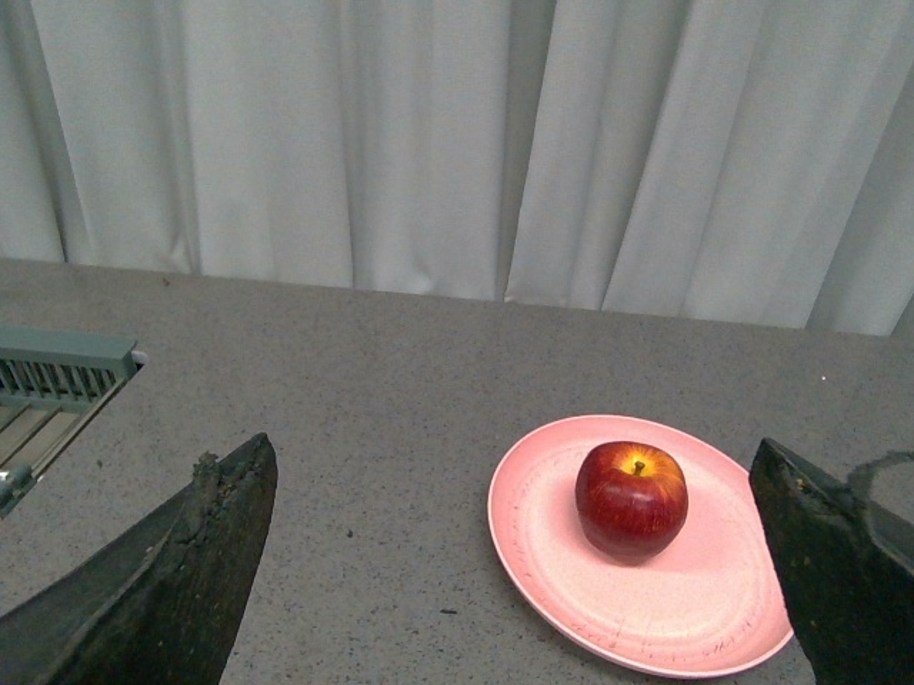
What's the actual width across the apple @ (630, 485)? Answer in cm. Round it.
I'd put it at 7 centimetres.
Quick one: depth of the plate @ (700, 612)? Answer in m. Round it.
Its depth is about 0.38 metres.
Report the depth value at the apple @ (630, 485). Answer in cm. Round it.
Roughly 38 centimetres.
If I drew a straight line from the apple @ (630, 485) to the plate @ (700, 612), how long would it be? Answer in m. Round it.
Roughly 0.10 metres.
